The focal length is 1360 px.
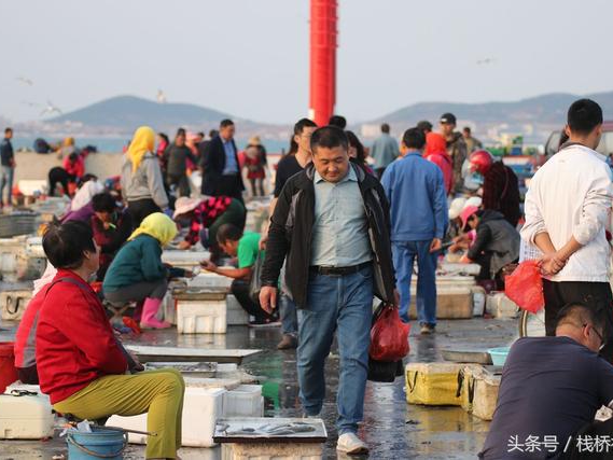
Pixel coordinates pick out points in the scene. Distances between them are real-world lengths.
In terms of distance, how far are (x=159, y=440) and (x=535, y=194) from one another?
101 inches

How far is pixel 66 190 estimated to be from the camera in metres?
30.2

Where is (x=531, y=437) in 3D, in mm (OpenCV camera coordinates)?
(912, 843, 5527)

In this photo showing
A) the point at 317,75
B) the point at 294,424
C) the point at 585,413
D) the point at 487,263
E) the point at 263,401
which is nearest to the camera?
the point at 585,413

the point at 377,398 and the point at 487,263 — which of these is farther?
the point at 487,263

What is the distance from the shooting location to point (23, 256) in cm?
1758

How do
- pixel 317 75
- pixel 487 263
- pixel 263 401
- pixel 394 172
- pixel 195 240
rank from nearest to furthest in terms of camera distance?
pixel 263 401, pixel 394 172, pixel 487 263, pixel 195 240, pixel 317 75

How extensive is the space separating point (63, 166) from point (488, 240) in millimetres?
20731

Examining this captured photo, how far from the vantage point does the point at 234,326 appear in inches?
520

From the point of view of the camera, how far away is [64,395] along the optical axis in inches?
271

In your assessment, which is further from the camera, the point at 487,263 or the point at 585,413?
the point at 487,263

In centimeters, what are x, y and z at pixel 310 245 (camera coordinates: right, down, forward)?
(2, 9, 787)

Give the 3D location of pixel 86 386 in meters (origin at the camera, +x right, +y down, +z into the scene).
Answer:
(-1.11, 0.79, 6.90)

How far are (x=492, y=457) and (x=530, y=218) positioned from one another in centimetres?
243

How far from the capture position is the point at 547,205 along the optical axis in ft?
25.2

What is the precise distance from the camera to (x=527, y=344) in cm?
575

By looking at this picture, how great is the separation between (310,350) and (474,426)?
51.9 inches

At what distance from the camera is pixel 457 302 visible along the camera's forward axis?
45.2 ft

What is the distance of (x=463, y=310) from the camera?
543 inches

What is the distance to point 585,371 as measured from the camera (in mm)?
5546

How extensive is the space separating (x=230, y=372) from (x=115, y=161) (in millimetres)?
26707

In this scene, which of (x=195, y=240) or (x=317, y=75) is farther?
(x=317, y=75)

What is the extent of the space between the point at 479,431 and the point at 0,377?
314 cm
